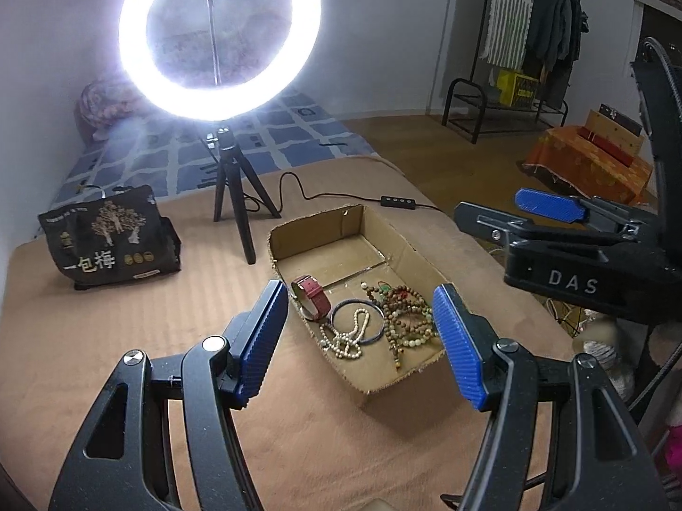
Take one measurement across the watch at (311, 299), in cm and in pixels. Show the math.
True size: about 5.5 cm
Edge pixels: (302, 276), (320, 319)
Apparent size = sqrt((320 - 302)^2 + (319 - 276)^2) = 47 px
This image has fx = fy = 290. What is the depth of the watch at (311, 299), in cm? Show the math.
Distance = focal length * true size / apparent size = 290 * 5.5 / 47 = 33.9 cm
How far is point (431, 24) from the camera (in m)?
1.679
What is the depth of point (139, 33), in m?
0.221
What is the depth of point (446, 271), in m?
0.443
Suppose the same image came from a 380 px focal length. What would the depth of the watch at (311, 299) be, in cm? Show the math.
Distance = focal length * true size / apparent size = 380 * 5.5 / 47 = 44.5 cm
